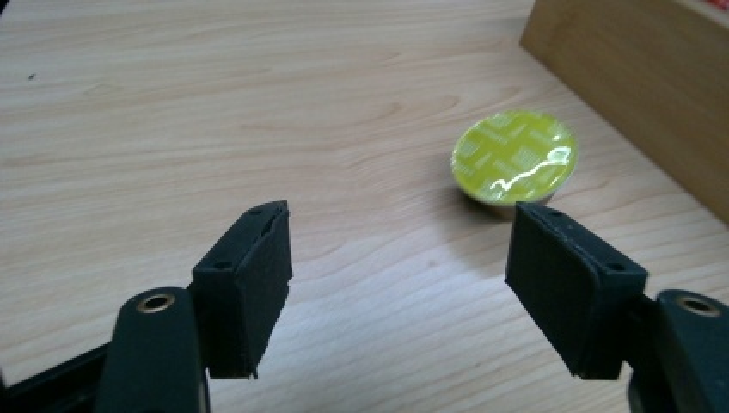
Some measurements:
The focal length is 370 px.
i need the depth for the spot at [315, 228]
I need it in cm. Looks like 17.9 cm.
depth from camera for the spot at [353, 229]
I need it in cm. About 18.1 cm from the camera.
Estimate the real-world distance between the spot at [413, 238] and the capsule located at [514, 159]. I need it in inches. Around 2.3 in.
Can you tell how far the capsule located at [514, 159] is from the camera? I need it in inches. Around 6.7 in.
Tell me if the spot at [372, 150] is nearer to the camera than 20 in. Yep.
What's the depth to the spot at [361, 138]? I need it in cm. Approximately 22.2 cm.
